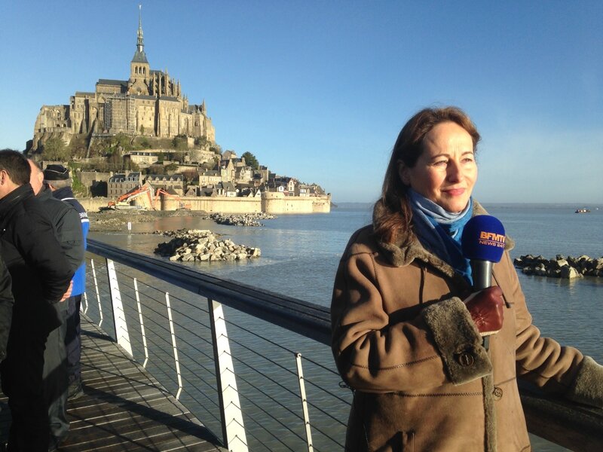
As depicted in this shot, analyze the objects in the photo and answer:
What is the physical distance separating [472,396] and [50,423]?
7.65 ft

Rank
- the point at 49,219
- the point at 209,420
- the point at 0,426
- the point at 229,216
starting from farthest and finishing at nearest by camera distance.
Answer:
the point at 229,216 → the point at 209,420 → the point at 0,426 → the point at 49,219

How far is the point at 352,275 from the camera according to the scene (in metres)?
1.27

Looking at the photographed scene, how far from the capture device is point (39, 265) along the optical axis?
2328mm

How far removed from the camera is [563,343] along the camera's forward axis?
1106 centimetres

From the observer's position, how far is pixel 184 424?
9.70 feet

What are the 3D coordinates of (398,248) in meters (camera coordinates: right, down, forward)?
(0.24, 0.05, 1.24)

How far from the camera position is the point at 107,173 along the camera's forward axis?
69.8 metres

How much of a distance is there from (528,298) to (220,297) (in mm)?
16350

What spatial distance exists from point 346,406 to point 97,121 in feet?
266

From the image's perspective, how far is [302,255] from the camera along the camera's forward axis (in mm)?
29156

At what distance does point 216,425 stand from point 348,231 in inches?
1911

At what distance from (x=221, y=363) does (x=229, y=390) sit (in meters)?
0.16

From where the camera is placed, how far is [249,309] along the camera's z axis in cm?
217

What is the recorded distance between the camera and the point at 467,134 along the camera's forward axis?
1386 millimetres

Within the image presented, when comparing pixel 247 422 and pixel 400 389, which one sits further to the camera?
pixel 247 422

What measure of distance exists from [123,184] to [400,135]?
69.0m

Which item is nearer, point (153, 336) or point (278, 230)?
point (153, 336)

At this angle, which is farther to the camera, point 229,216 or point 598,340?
point 229,216

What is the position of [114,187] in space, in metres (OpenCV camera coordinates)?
(-24.63, -5.10, 66.31)

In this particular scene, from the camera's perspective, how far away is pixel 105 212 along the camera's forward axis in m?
53.8

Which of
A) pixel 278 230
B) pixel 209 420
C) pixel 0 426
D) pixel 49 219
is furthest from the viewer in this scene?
pixel 278 230

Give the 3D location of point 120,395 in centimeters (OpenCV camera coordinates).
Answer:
(-121, 114, 339)
